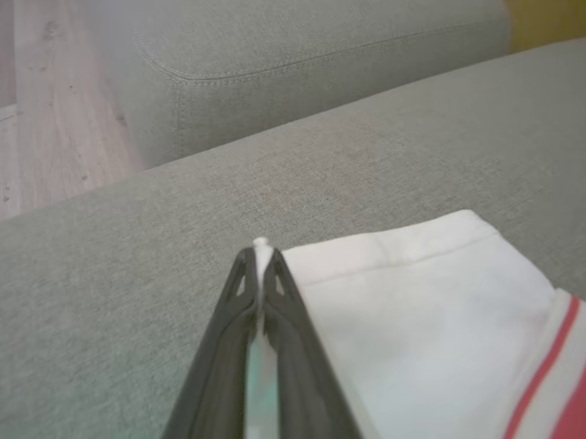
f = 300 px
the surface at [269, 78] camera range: 308 mm
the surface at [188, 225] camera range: 149 mm
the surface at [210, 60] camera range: 292 mm
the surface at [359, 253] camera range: 139 mm
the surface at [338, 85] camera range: 349 mm
